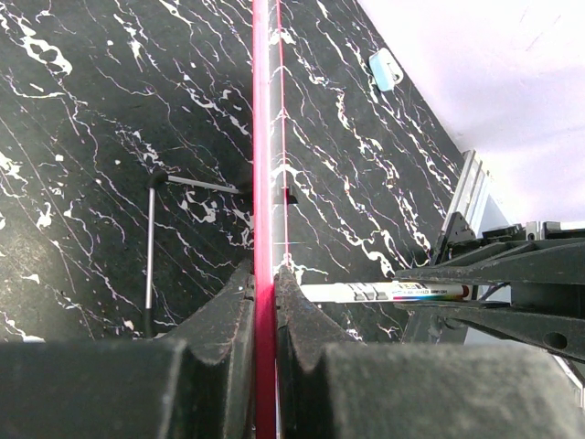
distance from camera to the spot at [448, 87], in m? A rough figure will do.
0.77 m
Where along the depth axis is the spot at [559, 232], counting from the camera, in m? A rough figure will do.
0.24 m
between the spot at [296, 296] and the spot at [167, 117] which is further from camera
The spot at [167, 117]
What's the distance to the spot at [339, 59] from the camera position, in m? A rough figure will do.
0.63 m
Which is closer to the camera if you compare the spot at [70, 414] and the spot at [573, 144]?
The spot at [70, 414]
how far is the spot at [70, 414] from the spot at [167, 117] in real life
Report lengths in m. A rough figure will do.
0.40 m
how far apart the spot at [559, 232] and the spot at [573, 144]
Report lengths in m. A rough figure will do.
0.64 m
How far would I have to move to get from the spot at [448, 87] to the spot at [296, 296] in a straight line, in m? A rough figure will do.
0.77 m
